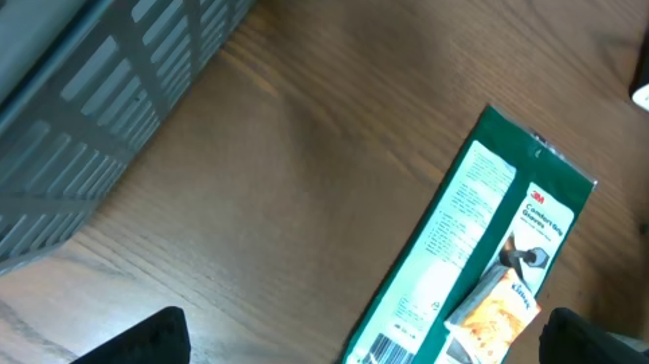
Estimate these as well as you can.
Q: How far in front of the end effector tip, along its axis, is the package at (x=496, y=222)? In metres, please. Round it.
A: 0.27 metres
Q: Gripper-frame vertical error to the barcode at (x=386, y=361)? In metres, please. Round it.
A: Down: 0.22 metres
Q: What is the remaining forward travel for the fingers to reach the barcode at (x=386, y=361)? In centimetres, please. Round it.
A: 19 centimetres
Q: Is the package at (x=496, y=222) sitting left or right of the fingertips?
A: Right
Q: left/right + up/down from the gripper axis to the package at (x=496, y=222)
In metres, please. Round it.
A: Right: 0.12 metres and down: 0.14 metres
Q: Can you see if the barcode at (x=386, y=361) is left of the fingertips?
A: No
